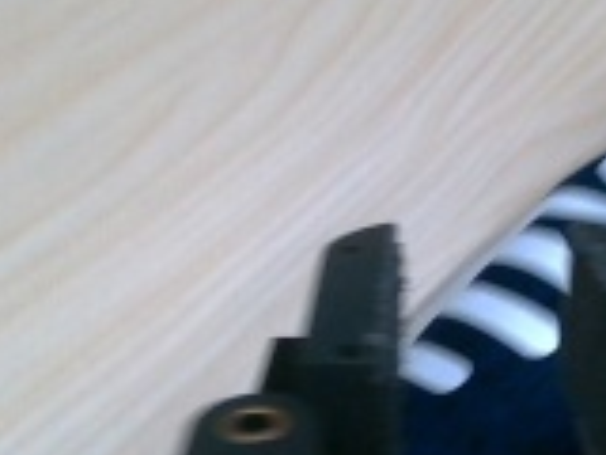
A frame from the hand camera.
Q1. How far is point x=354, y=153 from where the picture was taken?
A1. approximately 28.0 centimeters

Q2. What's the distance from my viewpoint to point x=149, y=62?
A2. approximately 31.2 centimeters

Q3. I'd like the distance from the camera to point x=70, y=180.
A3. approximately 27.8 centimeters

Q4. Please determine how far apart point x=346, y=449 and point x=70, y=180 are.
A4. approximately 21.8 centimeters

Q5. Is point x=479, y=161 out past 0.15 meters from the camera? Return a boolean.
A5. true

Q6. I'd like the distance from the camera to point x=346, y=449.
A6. approximately 7.8 centimeters

